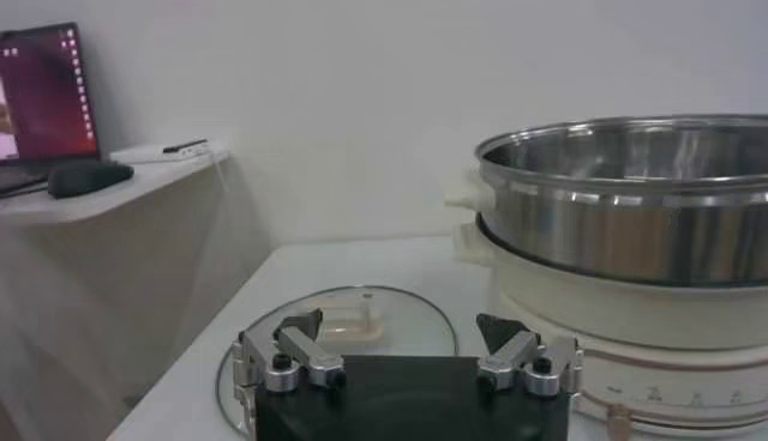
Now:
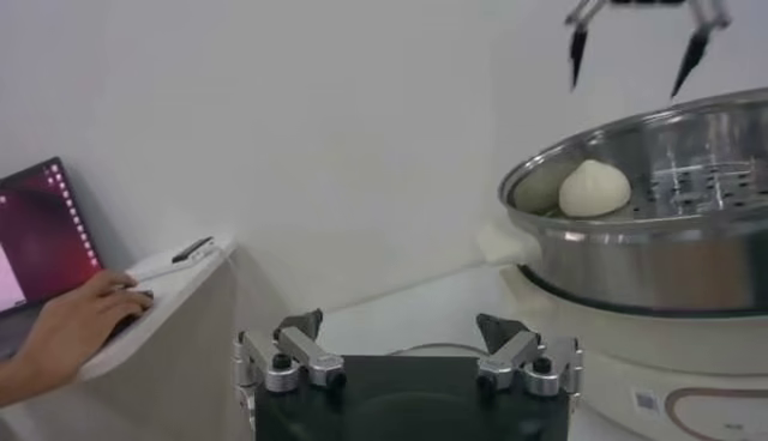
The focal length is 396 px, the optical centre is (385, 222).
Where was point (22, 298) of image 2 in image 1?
[14, 153]
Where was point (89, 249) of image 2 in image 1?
[87, 122]
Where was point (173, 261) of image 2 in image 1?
[163, 151]
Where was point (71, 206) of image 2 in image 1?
[78, 75]
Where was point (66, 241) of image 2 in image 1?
[66, 109]
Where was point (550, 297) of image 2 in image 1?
[497, 249]
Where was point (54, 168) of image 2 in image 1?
[70, 33]
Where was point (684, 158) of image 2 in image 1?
[666, 164]
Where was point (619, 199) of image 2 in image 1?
hidden
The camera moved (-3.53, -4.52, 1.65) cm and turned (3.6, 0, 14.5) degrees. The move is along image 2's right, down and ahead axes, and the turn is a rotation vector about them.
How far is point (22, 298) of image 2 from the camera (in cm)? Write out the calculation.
Same point in image 1: (14, 153)
Lens distortion: small
Corrected for the turn = (14, 153) rotated by (-3.6, 0, -14.5) degrees = (12, 273)
Parallax in y = 273 - 298 = -25 px
Pixels from centre = 273 - 222 = 51 px
Depth = (focal length · move down - pixels from centre · move ahead) / parallax = (396 · (-4.52) - 51 · 1.65) / (-25) = (-1789.92 - 84.15) / (-25) = -1874.07 / (-25) = 75.0 cm
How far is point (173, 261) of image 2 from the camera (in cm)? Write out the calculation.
Same point in image 1: (163, 151)
Lens distortion: small
Corrected for the turn = (163, 151) rotated by (-3.6, 0, -14.5) degrees = (157, 233)
Parallax in y = 233 - 261 = -28 px
Pixels from centre = 233 - 222 = 11 px
Depth = (focal length · move down - pixels from centre · move ahead) / parallax = (396 · (-4.52) - 11 · 1.65) / (-28) = (-1789.92 - 18.15) / (-28) = -1808.07 / (-28) = 64.6 cm
